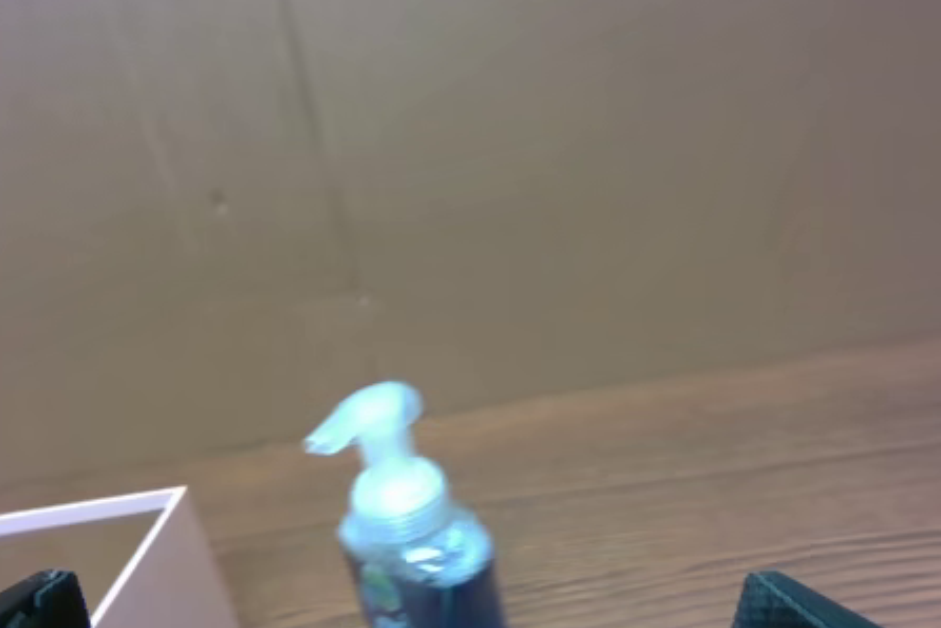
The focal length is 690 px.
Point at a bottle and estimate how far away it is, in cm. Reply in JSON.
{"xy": [413, 536], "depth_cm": 28.0}
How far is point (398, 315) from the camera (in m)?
0.619
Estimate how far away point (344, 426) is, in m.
0.261
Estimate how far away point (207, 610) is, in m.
0.385
